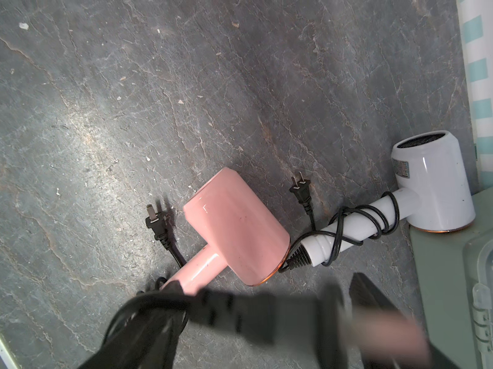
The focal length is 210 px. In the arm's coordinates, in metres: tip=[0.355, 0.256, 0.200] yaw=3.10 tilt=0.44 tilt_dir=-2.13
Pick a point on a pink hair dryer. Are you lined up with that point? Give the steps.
Pink hair dryer: pixel (247, 239)
Going straight down, the gripper lands at: (237, 222)
Gap right in the picture ≈ 0.010 m
Gap up in the picture ≈ -0.017 m
Picture right, in the arm's axes = (cos(yaw), sin(yaw)) = (cos(3.10), sin(3.10)) = (-0.999, 0.042)
Picture up, in the arm's axes = (-sin(yaw), cos(yaw)) = (-0.042, -0.999)
Move = gap right × picture right + gap up × picture up = 0.010 × (-0.999, 0.042) + (-0.017) × (-0.042, -0.999) = (-0.009, 0.017) m
New position = tip + move = (0.355, 0.256) + (-0.009, 0.017) = (0.346, 0.273) m
Length of the move = √((-0.009)² + 0.017²) = 0.019 m
Lined up (within 0.02 m)? 0.019 < 0.02, so yes
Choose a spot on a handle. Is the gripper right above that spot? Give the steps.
Handle: pixel (206, 264)
Going straight down, the gripper lands at: (237, 222)
Gap right in the picture ≈ -0.033 m
Gap up in the picture ≈ -0.051 m
Picture right, in the arm's axes = (cos(yaw), sin(yaw)) = (cos(3.10), sin(3.10)) = (-0.999, 0.042)
Picture up, in the arm's axes = (-sin(yaw), cos(yaw)) = (-0.042, -0.999)
Move = gap right × picture right + gap up × picture up = -0.033 × (-0.999, 0.042) + (-0.051) × (-0.042, -0.999) = (0.035, 0.050) m
New position = tip + move = (0.355, 0.256) + (0.035, 0.050) = (0.390, 0.306) m
Length of the move = √(0.035² + 0.050²) = 0.061 m
Lined up (within 0.02 m)? 0.061 ≥ 0.02, so no
